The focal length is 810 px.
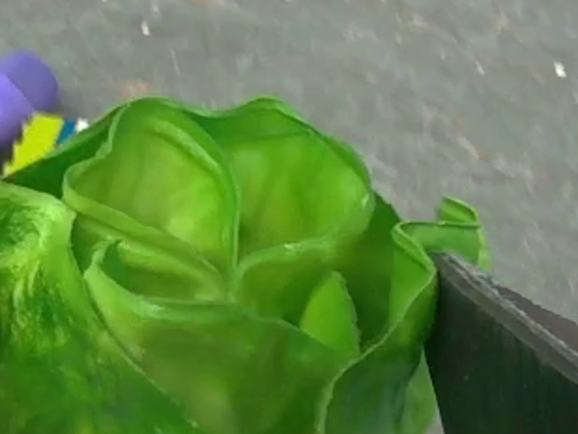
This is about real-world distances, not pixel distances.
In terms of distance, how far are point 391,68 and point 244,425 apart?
1.494ft

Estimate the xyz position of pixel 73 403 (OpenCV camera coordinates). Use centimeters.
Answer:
(-3.5, 3.0, 12.9)

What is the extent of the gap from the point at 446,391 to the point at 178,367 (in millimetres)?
44

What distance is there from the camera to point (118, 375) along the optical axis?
12.6 centimetres

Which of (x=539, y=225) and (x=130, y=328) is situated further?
(x=539, y=225)

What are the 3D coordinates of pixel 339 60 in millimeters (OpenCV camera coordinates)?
(33, -108, 560)

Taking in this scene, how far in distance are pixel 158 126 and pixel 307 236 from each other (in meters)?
0.038

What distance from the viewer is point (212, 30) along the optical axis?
1.855 feet

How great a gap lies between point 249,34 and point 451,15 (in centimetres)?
14.9

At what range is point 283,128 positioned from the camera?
173mm

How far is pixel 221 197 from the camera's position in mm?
160

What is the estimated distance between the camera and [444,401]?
0.455 ft

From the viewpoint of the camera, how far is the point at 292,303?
5.89 inches

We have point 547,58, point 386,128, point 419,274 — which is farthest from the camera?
point 547,58

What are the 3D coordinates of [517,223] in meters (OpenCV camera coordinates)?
(0.133, 0.003, 0.496)

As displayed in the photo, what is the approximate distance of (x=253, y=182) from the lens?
168 mm

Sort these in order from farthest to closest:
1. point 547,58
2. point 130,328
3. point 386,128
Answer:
point 547,58 → point 386,128 → point 130,328

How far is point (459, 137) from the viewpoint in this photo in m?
0.530

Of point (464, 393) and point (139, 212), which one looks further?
point (139, 212)

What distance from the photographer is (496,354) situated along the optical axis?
115 mm

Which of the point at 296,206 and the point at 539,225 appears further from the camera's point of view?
the point at 539,225

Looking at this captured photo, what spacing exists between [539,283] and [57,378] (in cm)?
38.8

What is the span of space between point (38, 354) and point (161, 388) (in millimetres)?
22
